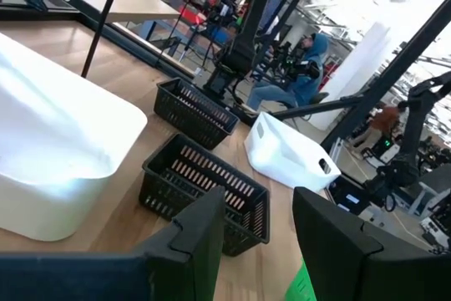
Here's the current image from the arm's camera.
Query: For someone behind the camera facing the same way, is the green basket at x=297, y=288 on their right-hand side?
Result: Yes
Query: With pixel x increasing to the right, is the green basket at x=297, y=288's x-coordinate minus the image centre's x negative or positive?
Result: Positive
